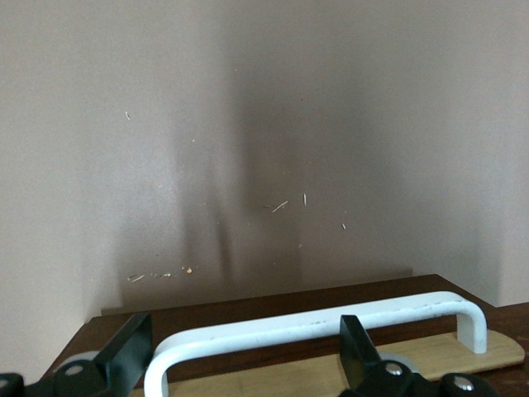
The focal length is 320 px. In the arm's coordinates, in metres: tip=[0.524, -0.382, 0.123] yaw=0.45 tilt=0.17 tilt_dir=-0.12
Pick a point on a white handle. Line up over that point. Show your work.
White handle: at (235, 337)
Spot straight below the gripper: (246, 323)
Offset right in the picture ≈ -0.006 m
Offset up in the picture ≈ -0.004 m
Picture right, in the arm's axes = (cos(yaw), sin(yaw)) = (cos(0.45), sin(0.45)) = (0.900, 0.435)
Picture up, in the arm's axes = (-sin(yaw), cos(yaw)) = (-0.435, 0.900)
Move = offset right · picture right + offset up · picture up = -0.006 · (0.900, 0.435) + (-0.004) · (-0.435, 0.900) = (-0.004, -0.006) m
New position = tip + move = (0.524, -0.382) + (-0.004, -0.006) = (0.520, -0.388) m
Length of the move = √((-0.004)² + (-0.006)²) = 0.007 m
Lined up already (within 0.02 m)? 0.007 < 0.02, so yes
